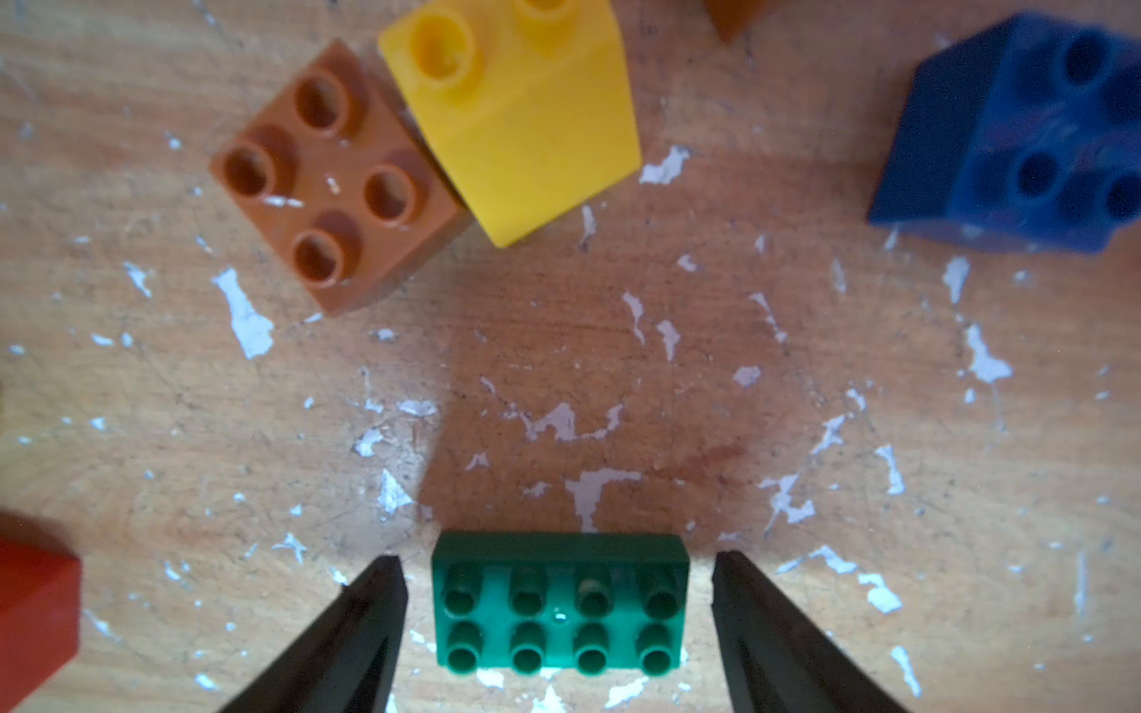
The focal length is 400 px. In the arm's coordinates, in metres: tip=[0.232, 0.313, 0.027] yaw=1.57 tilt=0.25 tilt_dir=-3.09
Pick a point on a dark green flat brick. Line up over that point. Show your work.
Dark green flat brick: pixel (561, 609)
Going straight down, the gripper lands at: (560, 570)
Offset right in the picture ≈ 0.000 m
Offset up in the picture ≈ -0.010 m
Picture right, in the arm's axes = (cos(yaw), sin(yaw)) = (cos(1.57), sin(1.57)) = (0.001, 1.000)
Picture up, in the arm's axes = (-sin(yaw), cos(yaw)) = (-1.000, 0.001)
Move = offset right × picture right + offset up × picture up = 0.000 × (0.001, 1.000) + (-0.010) × (-1.000, 0.001) = (0.010, 0.000) m
Goal = tip + move = (0.232, 0.313) + (0.010, 0.000) = (0.242, 0.313) m
Distance to move = √(0.010² + 0.000²) = 0.010 m
Already lined up (within 0.02 m)? 0.010 < 0.02, so yes
